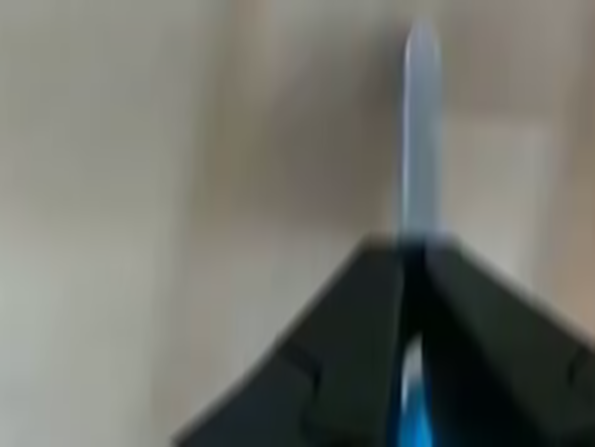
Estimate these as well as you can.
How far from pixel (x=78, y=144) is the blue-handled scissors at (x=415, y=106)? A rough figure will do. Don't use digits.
two inches
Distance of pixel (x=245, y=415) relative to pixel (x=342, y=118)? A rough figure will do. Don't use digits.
two inches
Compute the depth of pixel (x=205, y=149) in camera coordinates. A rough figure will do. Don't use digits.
four inches
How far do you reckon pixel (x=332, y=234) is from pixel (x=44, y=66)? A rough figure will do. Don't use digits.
two inches
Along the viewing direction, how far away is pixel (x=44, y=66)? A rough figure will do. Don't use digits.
four inches
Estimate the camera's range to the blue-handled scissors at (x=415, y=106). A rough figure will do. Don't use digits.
four inches
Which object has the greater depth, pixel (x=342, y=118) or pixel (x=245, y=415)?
pixel (x=342, y=118)
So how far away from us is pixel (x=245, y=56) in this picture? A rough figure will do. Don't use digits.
four inches
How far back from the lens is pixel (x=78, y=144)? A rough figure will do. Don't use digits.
four inches
